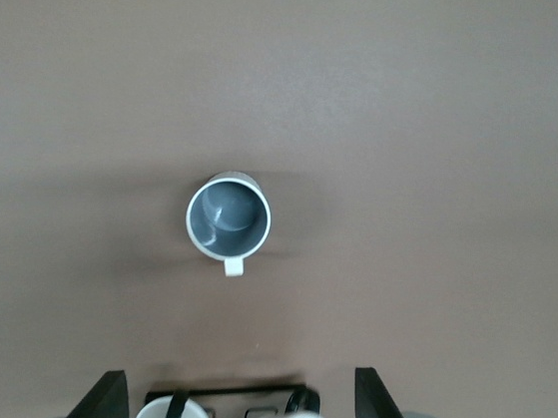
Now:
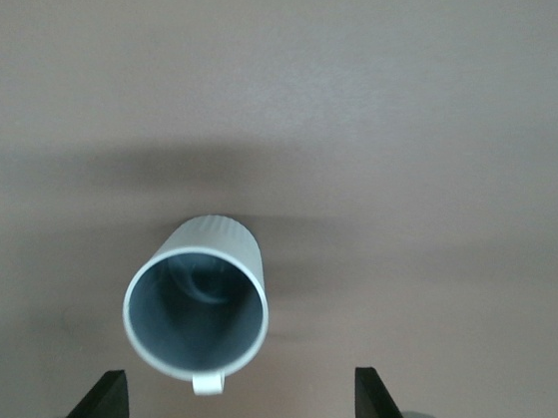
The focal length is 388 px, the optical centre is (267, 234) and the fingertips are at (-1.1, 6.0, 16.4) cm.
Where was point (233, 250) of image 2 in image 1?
[249, 182]
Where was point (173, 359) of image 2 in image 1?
[213, 250]
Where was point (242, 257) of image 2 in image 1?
[255, 185]
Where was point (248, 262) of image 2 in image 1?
[259, 189]
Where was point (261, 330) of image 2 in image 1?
[266, 228]
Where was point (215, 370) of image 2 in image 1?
[239, 255]
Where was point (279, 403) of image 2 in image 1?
[280, 303]
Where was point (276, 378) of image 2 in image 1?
[277, 284]
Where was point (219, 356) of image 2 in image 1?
[241, 249]
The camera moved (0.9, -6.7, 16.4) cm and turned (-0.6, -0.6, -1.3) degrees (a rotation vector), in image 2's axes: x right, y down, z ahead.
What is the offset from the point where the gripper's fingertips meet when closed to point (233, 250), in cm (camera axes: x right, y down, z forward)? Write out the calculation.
Match in image 1: (249, 182)
Lens distortion: small
Without the rotation = (249, 182) rotated by (0.6, 0.6, 1.3) degrees = (254, 178)
Disparity in y = 178 − 250 = -72 px
Pixels from centre = 178 − 234 = -56 px
Depth = (focal length × move down − pixels from centre × move ahead) / disparity = (388 × (-6.7) − (-56) × 16.4) / (-72) = (-2599.6 − (-918.4)) / (-72) = -1681.2 / (-72) = 23.4 cm
Right of the camera = (x − centre x) × depth / focal length = (233 − 267) × 23.4 / 388 = -2.1 cm
Down from the camera = (y − centre y) × depth / focal length = (250 − 234) × 23.4 / 388 = 1.0 cm
From the fingertips = (right, down, depth) − fingertips = (-2.1, 1.0, 23.4) − (-1.1, 6.0, 16.4) = (-1.0, -5.0, 7.0) cm
Would the fingertips close on that exact spot? no
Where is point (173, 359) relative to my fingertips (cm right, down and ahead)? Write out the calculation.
Match in image 1: (213, 250)
Lens distortion: small
Without the rotation = (213, 250) rotated by (0.6, 0.6, 1.3) degrees = (217, 245)
Disparity in y = 245 − 359 = -114 px
Pixels from centre = 245 − 234 = 11 px
Depth = (focal length × move down − pixels from centre × move ahead) / disparity = (388 × (-6.7) − 11 × 16.4) / (-114) = (-2599.6 − 180.4) / (-114) = -2780 / (-114) = 24.4 cm
Right of the camera = (x − centre x) × depth / focal length = (173 − 267) × 24.4 / 388 = -5.9 cm
Down from the camera = (y − centre y) × depth / focal length = (359 − 234) × 24.4 / 388 = 7.9 cm
From the fingertips = (right, down, depth) − fingertips = (-5.9, 7.9, 24.4) − (-1.1, 6.0, 16.4) = (-4.8, 1.9, 8.0) cm
Would the fingertips close on that exact spot? no
